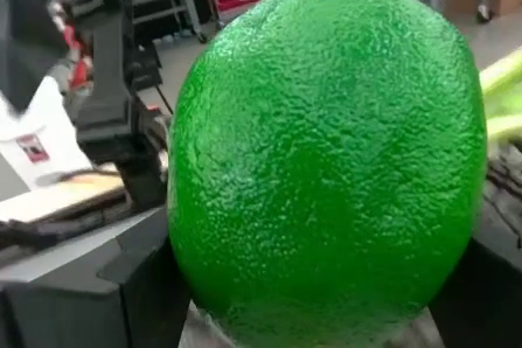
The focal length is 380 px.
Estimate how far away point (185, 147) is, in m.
0.072
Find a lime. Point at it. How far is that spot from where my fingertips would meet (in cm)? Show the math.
Where the fingertips would meet: pixel (299, 203), depth: about 10.9 cm
Lime: pixel (329, 155), depth: about 6.4 cm
Ahead = object depth - fingertip depth = 6.4 - 10.9 = -4.5 cm
Right of the fingertips: about 0.1 cm
Down from the fingertips: about -1.6 cm
Distance = sqrt(ahead^2 + right^2 + down^2) = sqrt((-4.5)^2 + 0.1^2 + (-1.6)^2) = 4.8 cm
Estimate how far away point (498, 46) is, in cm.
260.1
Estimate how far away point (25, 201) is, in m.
0.575
